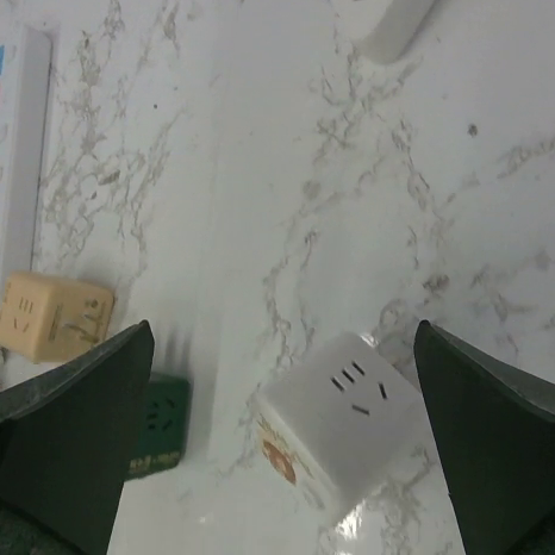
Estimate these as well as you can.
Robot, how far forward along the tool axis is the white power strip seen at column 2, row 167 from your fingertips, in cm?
Close to 26.5 centimeters.
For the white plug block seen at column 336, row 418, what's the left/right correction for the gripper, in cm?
Probably 2.1 centimeters right.
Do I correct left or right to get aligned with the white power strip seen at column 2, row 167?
That's left.
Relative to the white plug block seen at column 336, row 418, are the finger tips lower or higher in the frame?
In the frame, the finger tips appear higher than the white plug block seen at column 336, row 418.
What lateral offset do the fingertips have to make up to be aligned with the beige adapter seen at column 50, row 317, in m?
For the beige adapter seen at column 50, row 317: 0.159 meters left.
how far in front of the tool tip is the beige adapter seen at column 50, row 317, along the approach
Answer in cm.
Approx. 10.0 centimeters.
